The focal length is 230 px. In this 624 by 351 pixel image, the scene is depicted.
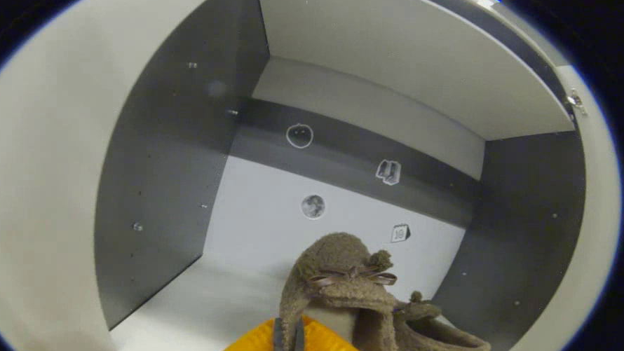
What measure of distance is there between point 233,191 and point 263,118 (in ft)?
0.524

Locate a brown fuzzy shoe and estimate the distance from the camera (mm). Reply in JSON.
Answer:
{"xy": [341, 293], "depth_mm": 127}

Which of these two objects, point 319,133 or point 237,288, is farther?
point 319,133

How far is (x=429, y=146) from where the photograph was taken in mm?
426

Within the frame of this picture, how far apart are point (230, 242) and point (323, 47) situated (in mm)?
432

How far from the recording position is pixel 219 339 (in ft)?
0.528

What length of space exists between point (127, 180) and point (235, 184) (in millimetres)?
262

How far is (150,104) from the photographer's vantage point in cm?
11.6

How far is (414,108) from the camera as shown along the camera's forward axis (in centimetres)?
42.5

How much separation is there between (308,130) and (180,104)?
10.20 inches

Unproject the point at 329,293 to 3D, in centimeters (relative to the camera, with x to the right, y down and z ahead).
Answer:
(1.4, 8.6, 12.7)

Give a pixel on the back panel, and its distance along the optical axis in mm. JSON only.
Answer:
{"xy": [316, 223], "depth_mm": 392}

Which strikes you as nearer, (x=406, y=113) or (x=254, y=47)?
(x=254, y=47)

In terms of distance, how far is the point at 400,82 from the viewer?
14.95 inches

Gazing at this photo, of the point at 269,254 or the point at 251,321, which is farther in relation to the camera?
the point at 269,254

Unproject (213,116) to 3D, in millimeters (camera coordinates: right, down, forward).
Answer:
(-116, -86, 247)

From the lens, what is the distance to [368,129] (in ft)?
1.347

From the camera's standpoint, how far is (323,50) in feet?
1.139

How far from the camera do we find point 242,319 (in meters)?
0.219
